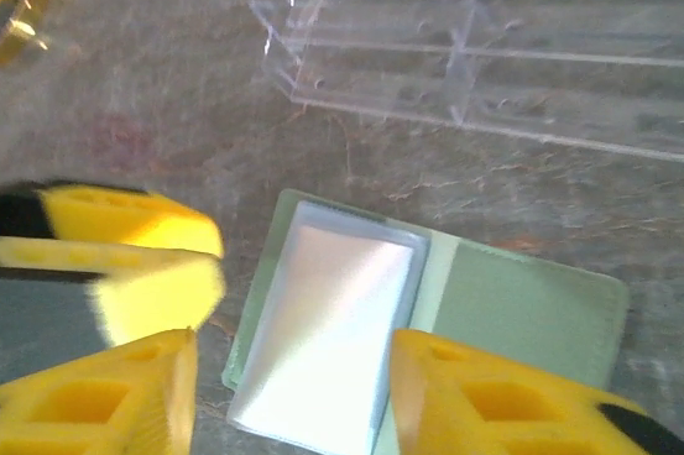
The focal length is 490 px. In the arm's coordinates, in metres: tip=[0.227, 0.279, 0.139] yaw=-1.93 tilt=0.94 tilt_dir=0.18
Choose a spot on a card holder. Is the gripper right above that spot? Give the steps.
Card holder: at (511, 304)
Going straight down, the gripper lands at: (474, 337)
Error right in the picture: about 0.016 m
Error up in the picture: about 0.012 m
Picture right, in the arm's axes = (cos(yaw), sin(yaw)) = (cos(-1.93), sin(-1.93)) = (-0.352, -0.936)
Picture up, in the arm's axes = (-sin(yaw), cos(yaw)) = (0.936, -0.352)
Move = error right * picture right + error up * picture up = 0.016 * (-0.352, -0.936) + 0.012 * (0.936, -0.352) = (0.006, -0.019) m
Target = tip + move = (0.227, 0.279) + (0.006, -0.019) = (0.233, 0.260) m
Length of the move = sqrt(0.006^2 + (-0.019)^2) = 0.01992 m
Lined up (within 0.02 m)? 0.01992 < 0.02, so yes
